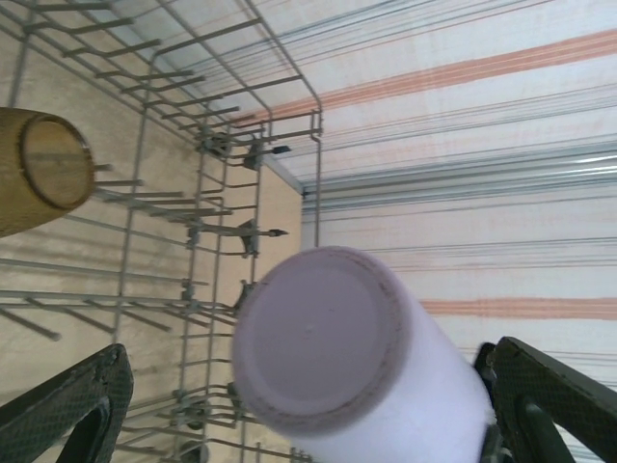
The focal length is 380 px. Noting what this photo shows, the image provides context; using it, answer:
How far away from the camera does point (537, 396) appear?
0.077m

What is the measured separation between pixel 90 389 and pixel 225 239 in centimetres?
46.2

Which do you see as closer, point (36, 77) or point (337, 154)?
point (36, 77)

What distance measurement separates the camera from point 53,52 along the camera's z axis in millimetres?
320

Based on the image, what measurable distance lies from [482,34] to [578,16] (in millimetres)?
94

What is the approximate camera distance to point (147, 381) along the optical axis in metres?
0.390

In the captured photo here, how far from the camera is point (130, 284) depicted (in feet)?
1.241

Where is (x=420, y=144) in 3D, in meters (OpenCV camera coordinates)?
(0.206, -0.150, 0.665)

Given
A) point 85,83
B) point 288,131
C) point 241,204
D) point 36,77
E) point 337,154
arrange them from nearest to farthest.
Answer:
point 36,77, point 85,83, point 241,204, point 288,131, point 337,154

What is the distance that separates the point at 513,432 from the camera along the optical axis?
8.4 cm

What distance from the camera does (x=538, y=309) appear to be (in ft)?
2.144

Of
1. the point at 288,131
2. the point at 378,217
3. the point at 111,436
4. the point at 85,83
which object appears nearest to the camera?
the point at 111,436

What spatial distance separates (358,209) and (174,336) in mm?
506

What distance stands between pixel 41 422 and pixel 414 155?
0.708 metres

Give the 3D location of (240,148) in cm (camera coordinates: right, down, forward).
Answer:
(-9.4, -11.9, 55.4)

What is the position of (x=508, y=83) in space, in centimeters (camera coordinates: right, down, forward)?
(27.5, -19.6, 50.2)

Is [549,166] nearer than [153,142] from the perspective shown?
No

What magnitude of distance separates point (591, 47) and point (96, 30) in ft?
1.778

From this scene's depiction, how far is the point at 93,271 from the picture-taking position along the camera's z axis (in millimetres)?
337

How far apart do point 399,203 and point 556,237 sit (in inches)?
11.45

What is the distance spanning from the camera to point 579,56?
1.476 feet

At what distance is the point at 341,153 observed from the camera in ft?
2.338

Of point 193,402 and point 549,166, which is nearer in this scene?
point 193,402
